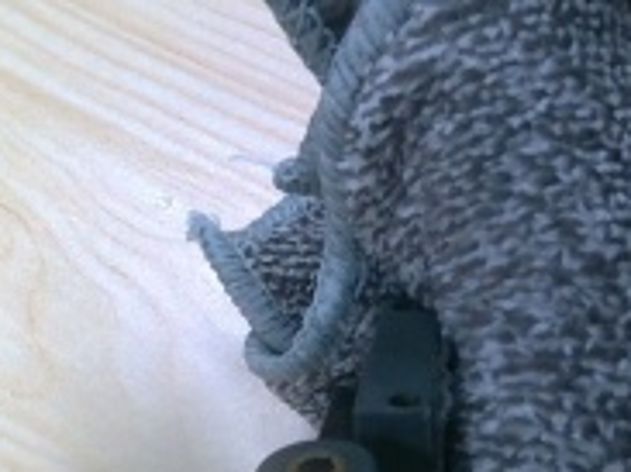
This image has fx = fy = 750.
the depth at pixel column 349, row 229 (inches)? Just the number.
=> 3.6
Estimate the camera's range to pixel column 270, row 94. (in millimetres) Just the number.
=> 192
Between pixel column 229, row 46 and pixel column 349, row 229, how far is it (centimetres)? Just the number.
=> 12.6
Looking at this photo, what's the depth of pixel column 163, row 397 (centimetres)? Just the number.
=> 15.0
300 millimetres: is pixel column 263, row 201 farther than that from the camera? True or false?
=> false
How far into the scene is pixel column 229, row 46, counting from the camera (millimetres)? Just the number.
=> 206
